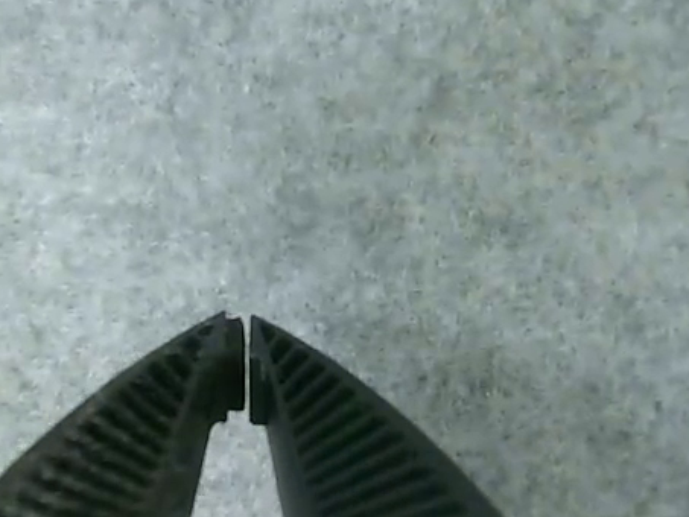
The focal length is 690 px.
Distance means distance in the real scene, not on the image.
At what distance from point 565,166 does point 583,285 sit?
0.03m

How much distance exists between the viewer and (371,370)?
146 millimetres

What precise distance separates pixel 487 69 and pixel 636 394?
7.4 centimetres

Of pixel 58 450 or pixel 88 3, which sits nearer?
pixel 58 450

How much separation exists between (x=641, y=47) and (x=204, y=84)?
3.45 inches

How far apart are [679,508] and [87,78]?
15.2 cm

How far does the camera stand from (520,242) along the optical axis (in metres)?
0.15

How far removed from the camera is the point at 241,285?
0.467ft

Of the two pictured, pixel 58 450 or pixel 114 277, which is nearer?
pixel 58 450

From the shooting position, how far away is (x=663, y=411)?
0.493 feet

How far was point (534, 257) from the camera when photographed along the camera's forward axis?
0.479ft

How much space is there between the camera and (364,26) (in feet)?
0.46

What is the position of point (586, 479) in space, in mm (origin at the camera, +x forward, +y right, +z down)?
(150, 50, 46)

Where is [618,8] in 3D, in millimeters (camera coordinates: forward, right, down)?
(142, 54, -50)

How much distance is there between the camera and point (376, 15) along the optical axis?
13.9cm

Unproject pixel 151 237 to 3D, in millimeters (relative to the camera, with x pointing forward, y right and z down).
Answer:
(140, -40, -4)

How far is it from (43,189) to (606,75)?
4.59 inches

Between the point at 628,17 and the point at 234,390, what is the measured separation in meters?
0.11

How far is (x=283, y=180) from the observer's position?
141 millimetres

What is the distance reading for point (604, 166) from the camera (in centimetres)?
14.5
